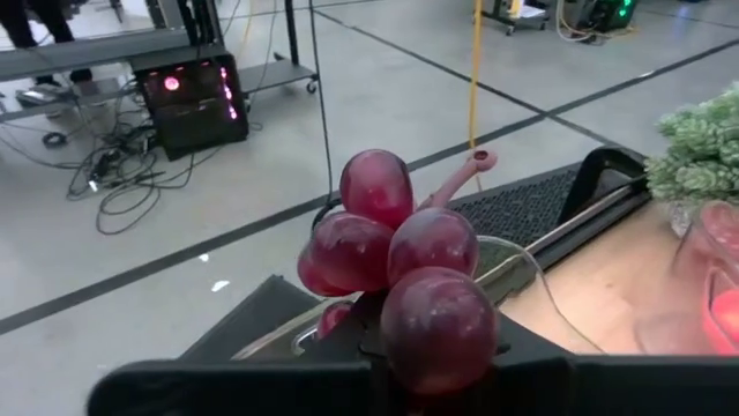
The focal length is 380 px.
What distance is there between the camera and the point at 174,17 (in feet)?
7.112

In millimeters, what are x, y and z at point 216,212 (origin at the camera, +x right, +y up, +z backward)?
(-723, 1, -1726)

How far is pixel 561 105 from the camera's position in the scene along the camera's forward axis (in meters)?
2.533

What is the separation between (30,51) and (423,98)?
2186mm

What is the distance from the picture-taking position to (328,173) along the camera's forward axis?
1957 mm

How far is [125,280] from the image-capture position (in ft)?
4.676

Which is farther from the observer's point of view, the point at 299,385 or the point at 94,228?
the point at 94,228

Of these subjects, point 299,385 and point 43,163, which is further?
point 43,163

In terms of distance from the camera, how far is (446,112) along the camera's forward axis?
8.131ft

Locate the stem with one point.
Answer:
(462, 178)

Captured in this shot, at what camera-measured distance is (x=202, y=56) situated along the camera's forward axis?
6.365 feet

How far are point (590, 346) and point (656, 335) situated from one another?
0.174 ft

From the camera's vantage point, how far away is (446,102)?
2586 millimetres

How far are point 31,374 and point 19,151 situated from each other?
1.615 m

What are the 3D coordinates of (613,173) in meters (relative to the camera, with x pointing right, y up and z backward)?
(0.258, 0.041, -0.397)

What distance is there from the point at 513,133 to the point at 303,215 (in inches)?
54.63

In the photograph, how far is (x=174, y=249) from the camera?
154.3 centimetres

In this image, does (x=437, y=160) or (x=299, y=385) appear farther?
(x=437, y=160)
